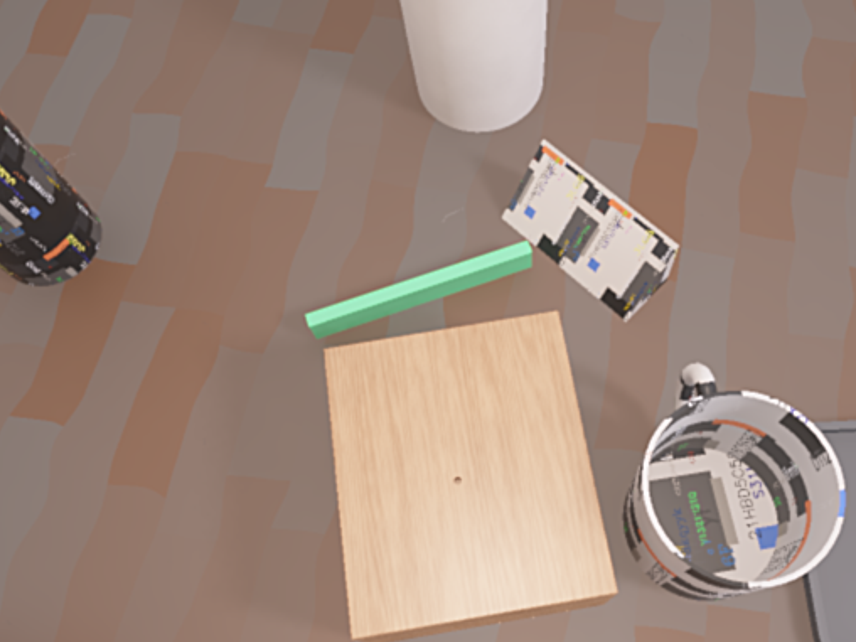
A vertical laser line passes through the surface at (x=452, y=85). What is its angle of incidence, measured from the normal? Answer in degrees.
89°
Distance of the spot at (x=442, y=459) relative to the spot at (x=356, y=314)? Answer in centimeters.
13.2 centimeters
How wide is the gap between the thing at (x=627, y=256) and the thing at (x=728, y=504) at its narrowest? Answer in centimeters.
6.7 centimeters
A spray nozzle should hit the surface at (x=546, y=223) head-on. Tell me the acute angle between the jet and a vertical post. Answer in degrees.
50°
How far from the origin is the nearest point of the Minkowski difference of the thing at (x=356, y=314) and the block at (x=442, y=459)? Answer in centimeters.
4.1 centimeters
